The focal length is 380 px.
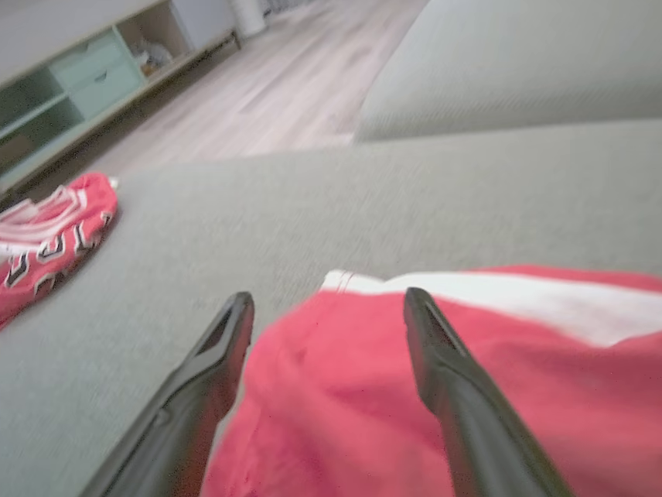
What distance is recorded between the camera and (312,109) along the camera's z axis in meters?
1.59

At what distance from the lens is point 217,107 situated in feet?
6.72

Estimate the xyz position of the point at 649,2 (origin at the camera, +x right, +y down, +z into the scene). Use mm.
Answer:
(399, -308, 482)

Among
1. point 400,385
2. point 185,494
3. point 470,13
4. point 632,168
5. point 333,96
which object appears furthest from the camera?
point 333,96

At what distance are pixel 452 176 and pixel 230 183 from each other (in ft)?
0.79

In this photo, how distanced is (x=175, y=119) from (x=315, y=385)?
7.553ft

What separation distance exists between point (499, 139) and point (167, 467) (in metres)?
0.34

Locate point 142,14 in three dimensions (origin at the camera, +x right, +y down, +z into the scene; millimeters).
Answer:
(-1206, -1500, 2476)

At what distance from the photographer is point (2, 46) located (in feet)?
6.23

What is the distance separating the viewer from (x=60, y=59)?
72.58 inches

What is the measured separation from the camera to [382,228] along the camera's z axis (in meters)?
0.27

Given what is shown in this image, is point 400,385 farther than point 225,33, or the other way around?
point 225,33

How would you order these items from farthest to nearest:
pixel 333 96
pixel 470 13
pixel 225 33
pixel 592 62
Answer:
pixel 225 33
pixel 333 96
pixel 470 13
pixel 592 62

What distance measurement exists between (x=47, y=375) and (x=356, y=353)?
26.7 cm

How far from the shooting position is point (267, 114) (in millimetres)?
1719

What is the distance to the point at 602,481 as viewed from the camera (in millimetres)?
97

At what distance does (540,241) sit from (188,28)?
112.47 inches

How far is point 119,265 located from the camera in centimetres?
35.7

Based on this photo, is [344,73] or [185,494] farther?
[344,73]

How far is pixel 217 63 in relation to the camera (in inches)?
111.97

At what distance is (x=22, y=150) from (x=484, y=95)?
7.402ft

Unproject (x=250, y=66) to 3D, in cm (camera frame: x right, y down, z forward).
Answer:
(-50.2, -113.4, 244.8)

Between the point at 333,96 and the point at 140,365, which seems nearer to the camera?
the point at 140,365
